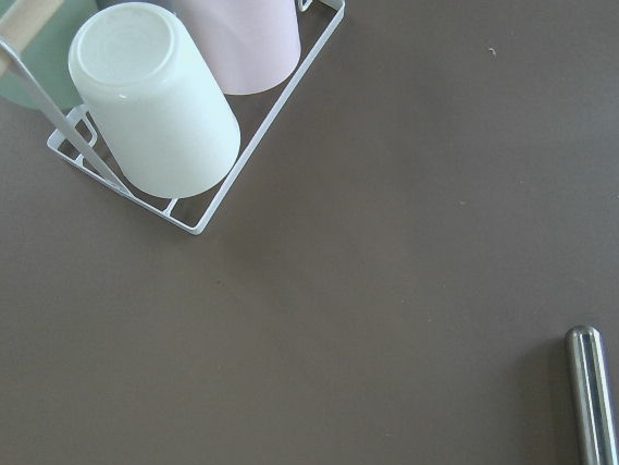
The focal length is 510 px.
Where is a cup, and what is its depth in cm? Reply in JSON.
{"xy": [160, 111], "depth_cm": 24.0}
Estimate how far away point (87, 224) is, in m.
0.382
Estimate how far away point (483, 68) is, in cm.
42.4
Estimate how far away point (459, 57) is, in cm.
42.5
